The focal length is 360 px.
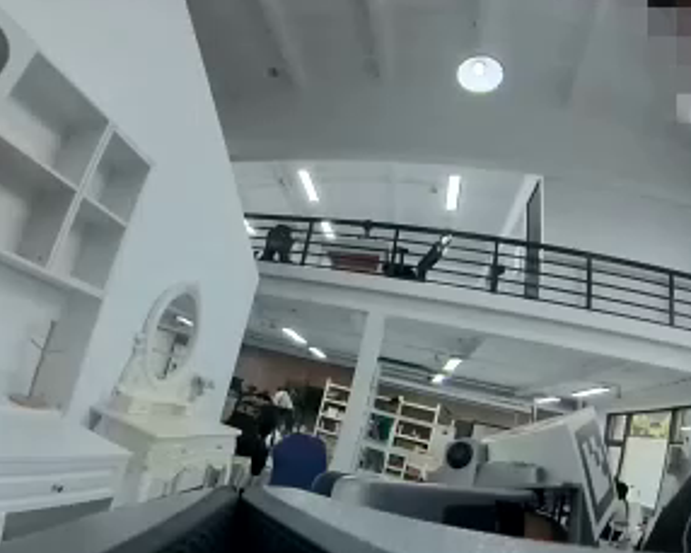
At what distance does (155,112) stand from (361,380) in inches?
152.43

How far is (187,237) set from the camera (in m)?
2.153

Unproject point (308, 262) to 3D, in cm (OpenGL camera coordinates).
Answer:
(-55.4, 22.5, -557.6)

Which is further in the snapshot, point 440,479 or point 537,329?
point 537,329

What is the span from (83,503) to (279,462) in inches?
71.07

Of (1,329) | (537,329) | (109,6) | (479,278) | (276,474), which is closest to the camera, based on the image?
(1,329)

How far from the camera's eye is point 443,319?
15.659 ft

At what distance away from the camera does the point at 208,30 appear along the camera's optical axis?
4.168 m

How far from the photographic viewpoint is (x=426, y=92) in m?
5.012

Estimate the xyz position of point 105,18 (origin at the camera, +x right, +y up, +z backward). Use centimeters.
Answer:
(-101.6, 127.1, -128.6)

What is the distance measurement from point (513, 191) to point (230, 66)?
15.751 ft

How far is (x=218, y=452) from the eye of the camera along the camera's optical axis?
198.1 cm

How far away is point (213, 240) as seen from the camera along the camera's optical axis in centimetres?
247.1

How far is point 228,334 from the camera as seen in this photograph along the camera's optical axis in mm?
2834

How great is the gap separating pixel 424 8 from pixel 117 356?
16.107 feet

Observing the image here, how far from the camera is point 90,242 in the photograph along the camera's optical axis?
1.291 m

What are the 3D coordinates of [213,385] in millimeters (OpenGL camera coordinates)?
(-989, -846, -2601)

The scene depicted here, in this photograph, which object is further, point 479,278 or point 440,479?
point 479,278

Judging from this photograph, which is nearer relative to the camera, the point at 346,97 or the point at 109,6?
the point at 109,6

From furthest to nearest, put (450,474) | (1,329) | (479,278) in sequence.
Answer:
(479,278) → (1,329) → (450,474)

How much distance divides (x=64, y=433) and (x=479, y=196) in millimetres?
6514

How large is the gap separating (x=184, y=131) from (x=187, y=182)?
317 mm

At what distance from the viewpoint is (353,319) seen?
5492 mm
